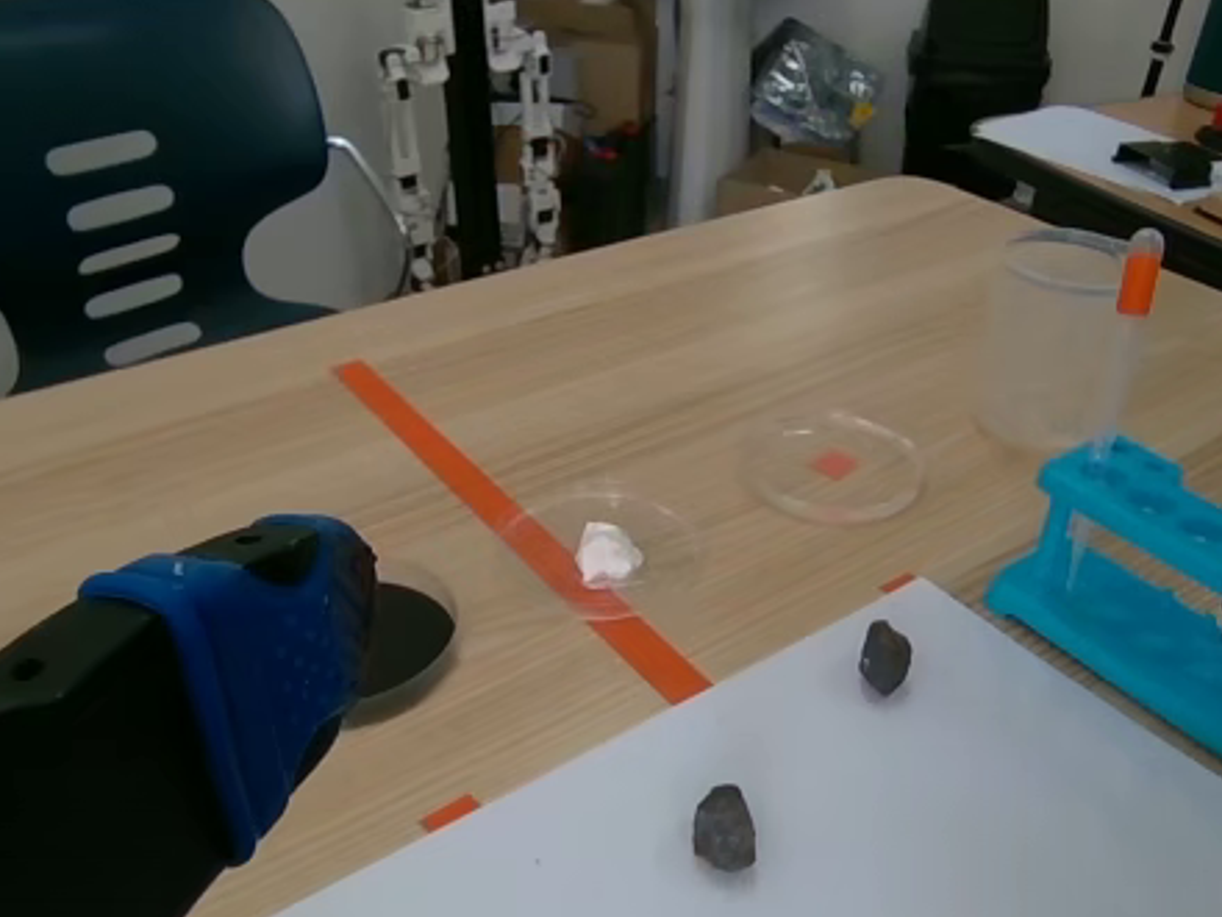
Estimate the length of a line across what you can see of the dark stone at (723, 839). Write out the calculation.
Physical size ≈ 2.6 cm
Endpoints: (723, 787), (723, 871)
Size in pixels = 871 - 787 = 84 px
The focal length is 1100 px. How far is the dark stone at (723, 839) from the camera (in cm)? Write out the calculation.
Distance from the camera = focal length * physical size / size in pixels = 1100 * 2.6 / 84 = 34.0 cm
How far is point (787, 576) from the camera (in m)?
0.474
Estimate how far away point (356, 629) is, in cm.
10.9
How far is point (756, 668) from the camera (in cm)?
42.6
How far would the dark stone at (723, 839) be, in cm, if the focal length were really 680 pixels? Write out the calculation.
Distance from the camera = focal length * physical size / size in pixels = 680 * 2.6 / 84 = 21.0 cm
